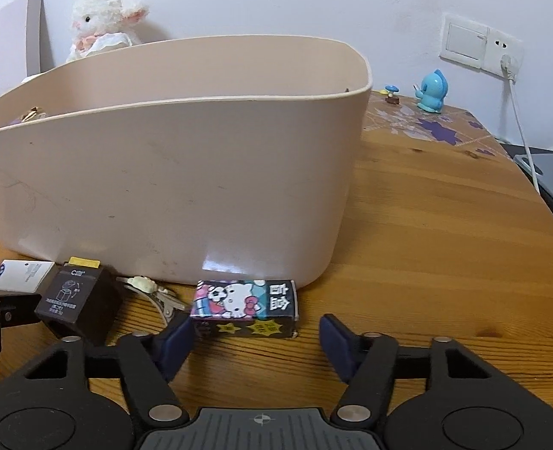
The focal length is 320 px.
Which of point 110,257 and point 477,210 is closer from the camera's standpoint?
point 110,257

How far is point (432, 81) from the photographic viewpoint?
0.418 metres

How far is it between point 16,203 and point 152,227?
0.305ft

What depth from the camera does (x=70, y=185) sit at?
124 mm

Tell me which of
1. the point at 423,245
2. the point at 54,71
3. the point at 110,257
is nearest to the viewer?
the point at 110,257

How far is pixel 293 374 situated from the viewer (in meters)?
0.145

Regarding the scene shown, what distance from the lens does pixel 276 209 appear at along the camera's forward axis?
129 mm

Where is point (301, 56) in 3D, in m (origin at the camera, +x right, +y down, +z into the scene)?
(0.023, -0.149, 0.254)

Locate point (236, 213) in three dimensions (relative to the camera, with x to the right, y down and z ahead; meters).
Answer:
(-0.016, -0.005, 0.131)

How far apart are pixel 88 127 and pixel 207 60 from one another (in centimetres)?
20.0

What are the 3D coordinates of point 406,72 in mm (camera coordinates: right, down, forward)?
(227, -270, 481)

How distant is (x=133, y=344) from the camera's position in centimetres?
8.3

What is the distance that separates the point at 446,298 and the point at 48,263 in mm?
265

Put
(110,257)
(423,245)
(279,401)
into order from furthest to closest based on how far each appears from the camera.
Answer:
(423,245) → (110,257) → (279,401)

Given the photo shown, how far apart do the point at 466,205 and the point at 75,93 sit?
0.410 m

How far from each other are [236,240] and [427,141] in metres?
0.319

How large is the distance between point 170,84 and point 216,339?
0.802 feet

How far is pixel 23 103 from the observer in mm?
216

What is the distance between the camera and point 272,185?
0.396ft

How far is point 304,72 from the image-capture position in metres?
0.261

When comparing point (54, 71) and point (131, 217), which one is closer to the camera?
point (131, 217)

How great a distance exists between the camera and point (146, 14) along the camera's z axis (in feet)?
1.304

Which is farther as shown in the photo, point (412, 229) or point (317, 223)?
point (412, 229)
